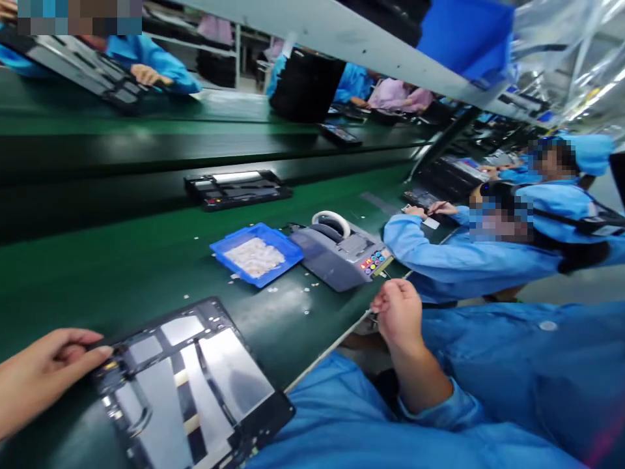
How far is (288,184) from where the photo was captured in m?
0.654

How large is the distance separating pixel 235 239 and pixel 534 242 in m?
0.738

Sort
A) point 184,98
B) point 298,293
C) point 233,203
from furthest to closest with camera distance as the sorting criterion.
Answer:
point 184,98 > point 233,203 > point 298,293

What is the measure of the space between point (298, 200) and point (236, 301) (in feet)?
1.359

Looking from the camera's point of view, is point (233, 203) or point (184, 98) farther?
point (184, 98)

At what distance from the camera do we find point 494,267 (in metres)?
0.475

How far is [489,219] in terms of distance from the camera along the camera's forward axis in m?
0.536

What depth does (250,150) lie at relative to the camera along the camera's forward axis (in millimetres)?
1074

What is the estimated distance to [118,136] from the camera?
0.745 meters

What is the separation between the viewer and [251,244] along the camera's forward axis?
0.478 m

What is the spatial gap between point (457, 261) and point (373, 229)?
0.855ft

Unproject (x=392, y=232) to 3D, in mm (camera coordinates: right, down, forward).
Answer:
(246, -10, 618)

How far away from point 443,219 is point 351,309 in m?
0.659

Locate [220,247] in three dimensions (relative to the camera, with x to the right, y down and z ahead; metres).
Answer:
(-0.176, 0.032, 0.418)

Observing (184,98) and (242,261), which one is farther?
(184,98)

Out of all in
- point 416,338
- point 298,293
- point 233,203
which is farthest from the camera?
point 233,203

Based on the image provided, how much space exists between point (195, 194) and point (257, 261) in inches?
11.66

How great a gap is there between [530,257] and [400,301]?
0.462m

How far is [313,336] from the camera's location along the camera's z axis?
0.387 meters

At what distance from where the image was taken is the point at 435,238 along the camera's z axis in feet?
2.480

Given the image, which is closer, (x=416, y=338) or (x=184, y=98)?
(x=416, y=338)

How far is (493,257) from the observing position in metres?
0.480

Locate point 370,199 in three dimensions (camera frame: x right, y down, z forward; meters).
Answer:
(0.218, -0.171, 0.752)
